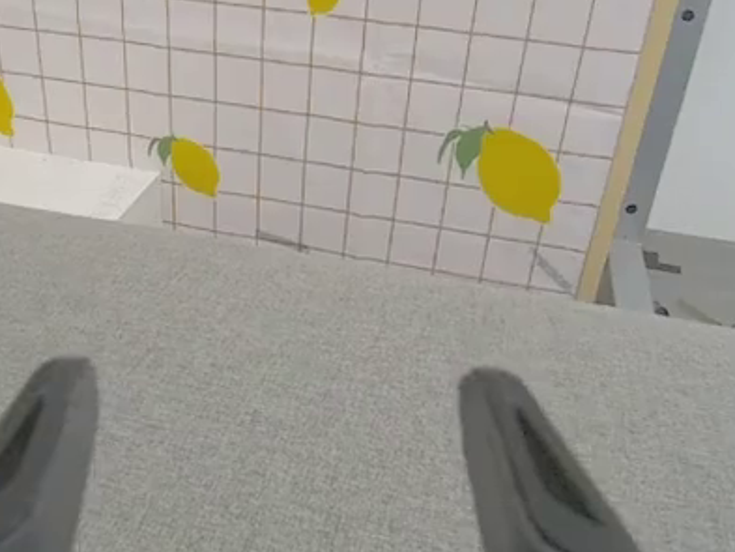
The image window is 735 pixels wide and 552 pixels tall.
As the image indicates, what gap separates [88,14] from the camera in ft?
3.009

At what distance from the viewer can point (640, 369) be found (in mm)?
390

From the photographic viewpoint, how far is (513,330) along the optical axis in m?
0.407

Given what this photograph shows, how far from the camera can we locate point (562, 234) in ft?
3.084

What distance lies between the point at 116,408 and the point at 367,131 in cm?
63.9

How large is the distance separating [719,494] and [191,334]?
0.199 m

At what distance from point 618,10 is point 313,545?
668 millimetres

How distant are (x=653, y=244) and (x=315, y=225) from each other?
0.411 meters

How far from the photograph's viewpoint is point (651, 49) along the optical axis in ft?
2.745

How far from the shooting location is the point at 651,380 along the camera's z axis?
1.257 ft

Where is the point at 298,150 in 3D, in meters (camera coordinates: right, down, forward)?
(-0.071, -0.127, 0.951)

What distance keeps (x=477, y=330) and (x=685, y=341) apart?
90 mm

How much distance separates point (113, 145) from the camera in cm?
99.0

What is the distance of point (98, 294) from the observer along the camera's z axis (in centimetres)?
39.1

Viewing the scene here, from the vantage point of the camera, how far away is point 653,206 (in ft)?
3.609

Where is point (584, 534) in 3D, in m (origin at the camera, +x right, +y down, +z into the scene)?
(0.020, 0.024, 0.087)

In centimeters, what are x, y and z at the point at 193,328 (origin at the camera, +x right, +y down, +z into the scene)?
(-7.1, 2.2, 37.4)
